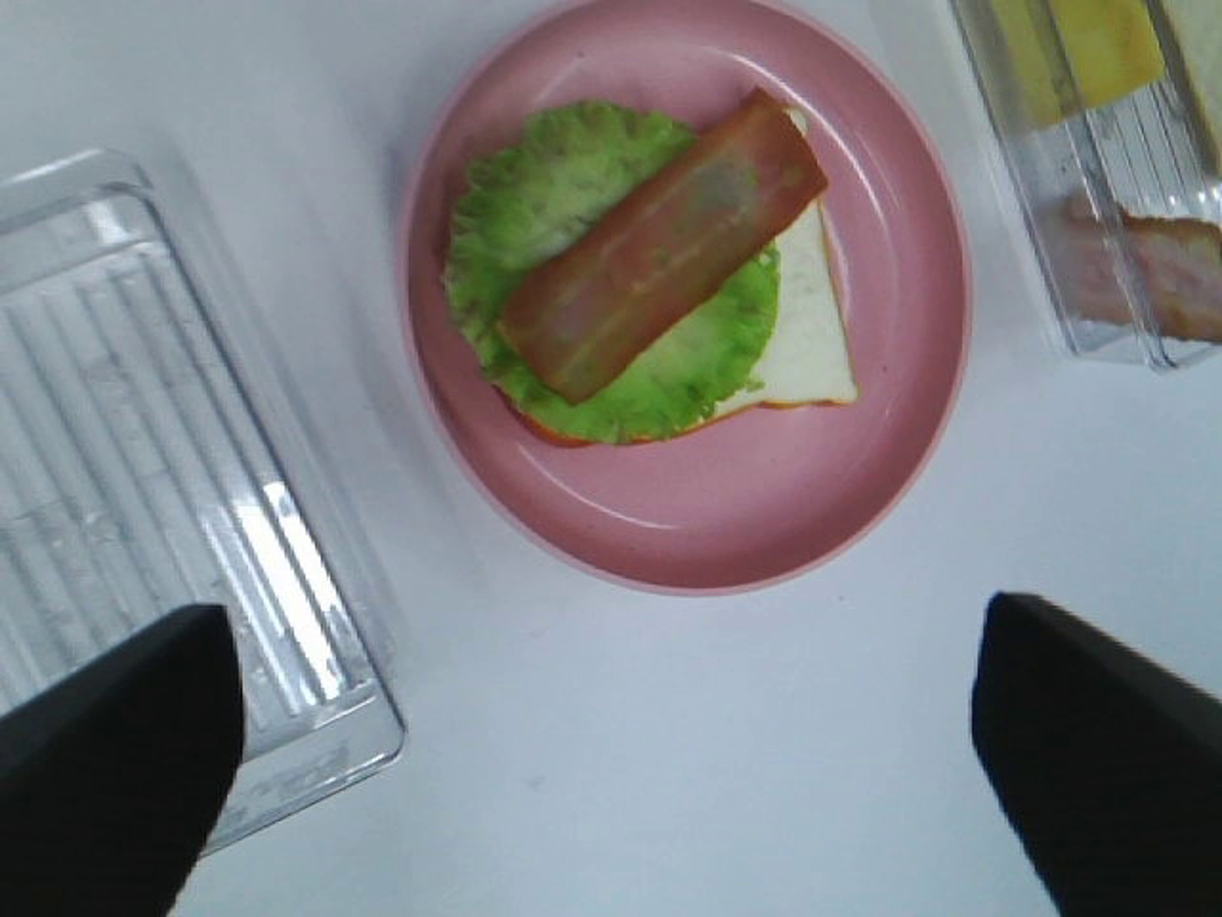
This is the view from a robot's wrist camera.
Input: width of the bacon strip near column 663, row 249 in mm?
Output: 44 mm
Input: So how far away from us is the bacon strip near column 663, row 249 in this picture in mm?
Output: 319 mm
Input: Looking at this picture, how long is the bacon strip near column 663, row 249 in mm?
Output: 126 mm
